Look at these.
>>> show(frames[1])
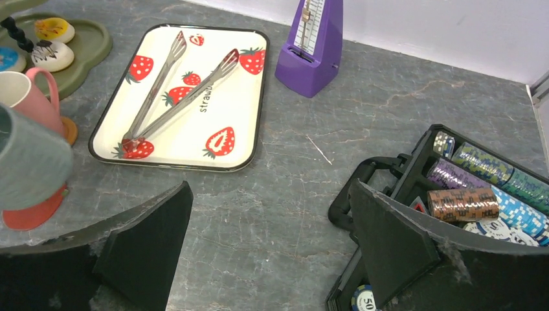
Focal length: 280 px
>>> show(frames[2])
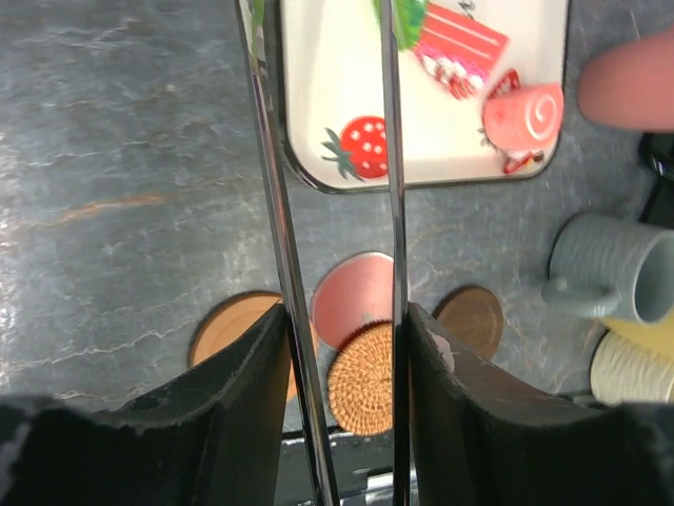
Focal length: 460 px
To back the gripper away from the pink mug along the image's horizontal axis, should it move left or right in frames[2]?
left
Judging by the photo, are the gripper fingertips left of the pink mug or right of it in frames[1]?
right
